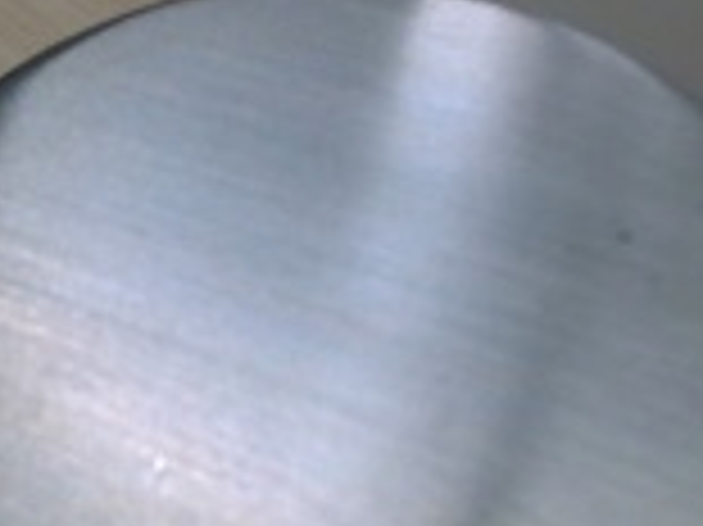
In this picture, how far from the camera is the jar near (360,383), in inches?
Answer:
2.7 in.
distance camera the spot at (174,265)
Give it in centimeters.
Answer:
7.2 cm.
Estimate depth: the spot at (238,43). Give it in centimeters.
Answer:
8.5 cm.
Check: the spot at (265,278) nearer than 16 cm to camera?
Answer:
Yes.
